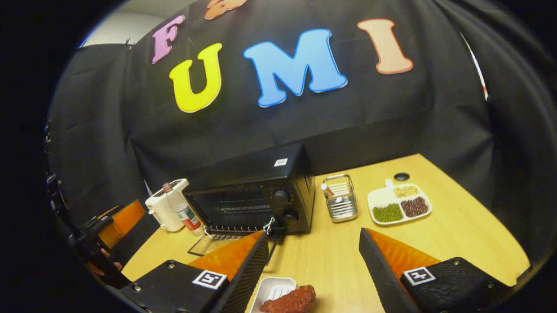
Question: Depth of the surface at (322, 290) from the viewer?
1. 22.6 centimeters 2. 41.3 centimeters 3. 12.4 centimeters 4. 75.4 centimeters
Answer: 1

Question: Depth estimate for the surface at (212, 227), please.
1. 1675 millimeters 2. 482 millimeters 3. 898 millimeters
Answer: 2

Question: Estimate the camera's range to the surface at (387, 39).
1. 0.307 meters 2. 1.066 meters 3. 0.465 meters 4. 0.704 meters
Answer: 3

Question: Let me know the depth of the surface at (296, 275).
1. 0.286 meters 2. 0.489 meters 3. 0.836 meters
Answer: 1

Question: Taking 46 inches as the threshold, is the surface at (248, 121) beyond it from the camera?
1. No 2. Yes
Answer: 1

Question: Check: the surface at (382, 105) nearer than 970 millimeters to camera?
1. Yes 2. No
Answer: 1

